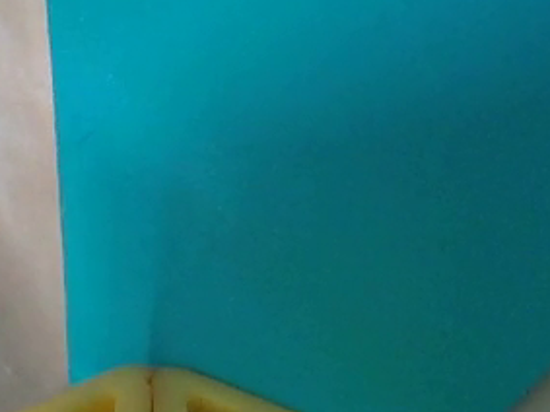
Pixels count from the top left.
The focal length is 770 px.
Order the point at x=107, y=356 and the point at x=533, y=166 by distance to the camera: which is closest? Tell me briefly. The point at x=533, y=166, it seems.
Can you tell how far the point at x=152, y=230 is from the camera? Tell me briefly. About 86 mm.
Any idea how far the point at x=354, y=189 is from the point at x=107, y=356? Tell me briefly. roughly 47 mm
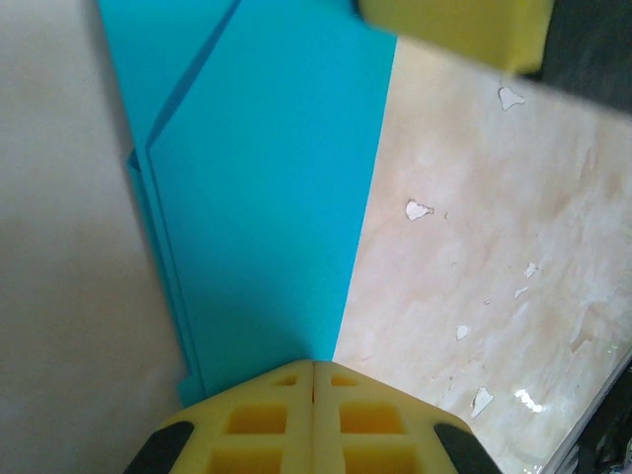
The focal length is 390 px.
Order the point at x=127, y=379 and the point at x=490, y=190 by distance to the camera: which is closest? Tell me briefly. The point at x=127, y=379, it seems.
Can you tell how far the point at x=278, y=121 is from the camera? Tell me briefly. About 74 mm.
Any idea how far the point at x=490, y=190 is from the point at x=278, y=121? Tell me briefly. roughly 84 mm
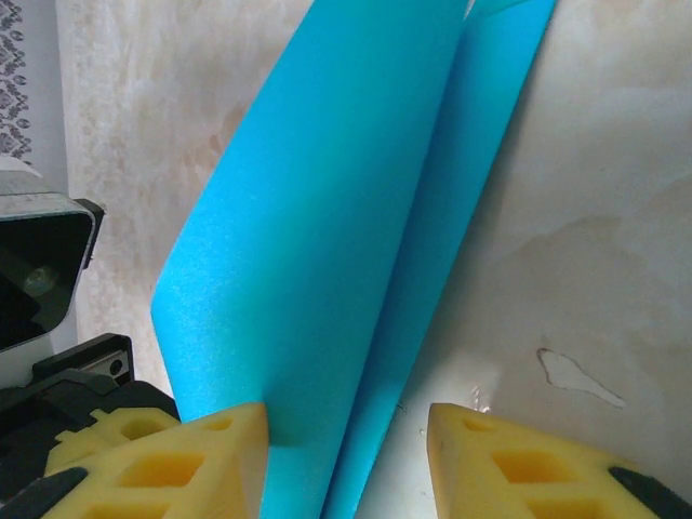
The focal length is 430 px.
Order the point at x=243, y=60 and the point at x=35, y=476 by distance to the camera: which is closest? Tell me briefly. The point at x=35, y=476, it seems.
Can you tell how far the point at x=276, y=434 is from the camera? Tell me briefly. About 98 mm.
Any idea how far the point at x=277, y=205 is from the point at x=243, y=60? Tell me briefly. roughly 122 mm
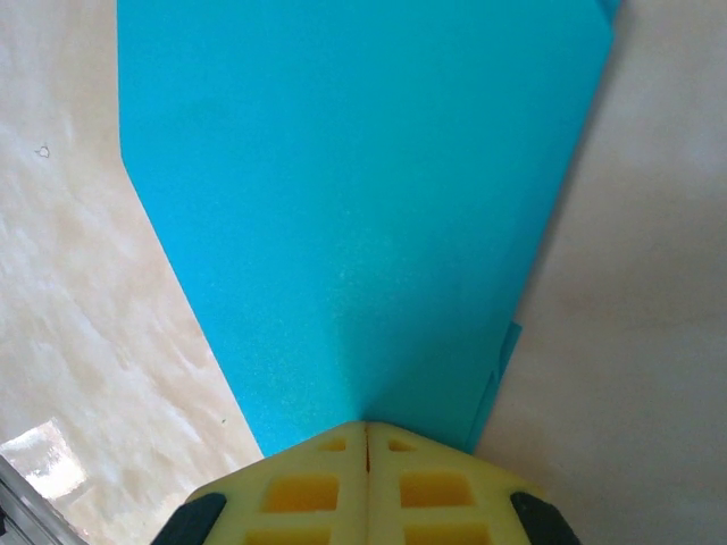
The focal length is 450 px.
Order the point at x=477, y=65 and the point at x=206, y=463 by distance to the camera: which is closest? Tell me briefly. The point at x=477, y=65, it seems.
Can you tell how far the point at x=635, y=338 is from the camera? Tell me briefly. About 63 mm.
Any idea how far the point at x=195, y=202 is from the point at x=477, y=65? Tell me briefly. roughly 67 mm
